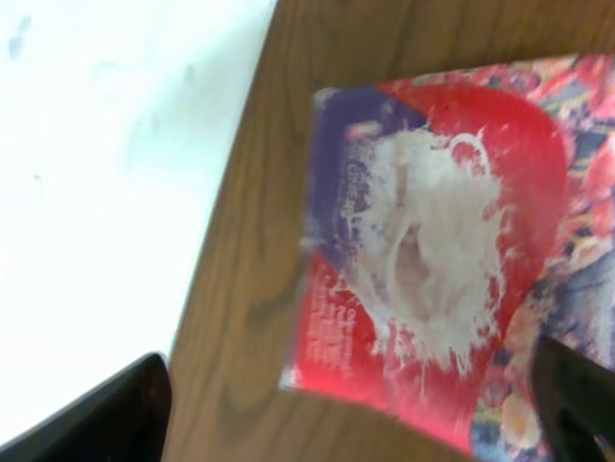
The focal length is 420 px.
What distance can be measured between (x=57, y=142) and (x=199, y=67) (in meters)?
0.09

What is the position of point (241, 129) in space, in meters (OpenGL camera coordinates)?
(-0.045, 0.070, -0.296)

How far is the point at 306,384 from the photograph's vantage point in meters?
0.17

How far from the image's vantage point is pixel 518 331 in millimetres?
114

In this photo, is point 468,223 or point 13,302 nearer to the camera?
point 468,223

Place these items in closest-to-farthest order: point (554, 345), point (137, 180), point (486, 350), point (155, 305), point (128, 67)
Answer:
1. point (554, 345)
2. point (486, 350)
3. point (128, 67)
4. point (137, 180)
5. point (155, 305)

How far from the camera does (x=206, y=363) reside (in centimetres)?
30.3

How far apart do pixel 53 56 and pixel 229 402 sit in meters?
0.22

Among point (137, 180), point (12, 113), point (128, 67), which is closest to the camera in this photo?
point (12, 113)

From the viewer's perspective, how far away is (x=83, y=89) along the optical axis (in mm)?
222

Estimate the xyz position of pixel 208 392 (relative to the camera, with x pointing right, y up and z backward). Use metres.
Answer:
(-0.068, -0.112, -0.299)

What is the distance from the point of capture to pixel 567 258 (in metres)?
0.11

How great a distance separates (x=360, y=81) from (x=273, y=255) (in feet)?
0.38

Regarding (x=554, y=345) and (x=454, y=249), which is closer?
(x=554, y=345)

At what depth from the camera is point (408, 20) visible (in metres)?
0.22

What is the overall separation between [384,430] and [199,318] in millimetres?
157

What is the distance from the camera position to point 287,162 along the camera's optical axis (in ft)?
0.87

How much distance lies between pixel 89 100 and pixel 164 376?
0.596 feet

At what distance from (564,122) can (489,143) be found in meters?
0.02

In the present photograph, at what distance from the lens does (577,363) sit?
0.08 meters

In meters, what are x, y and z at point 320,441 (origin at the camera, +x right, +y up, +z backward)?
(0.008, -0.118, -0.236)

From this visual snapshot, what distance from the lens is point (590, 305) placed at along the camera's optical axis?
0.340 ft

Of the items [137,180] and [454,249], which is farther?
[137,180]
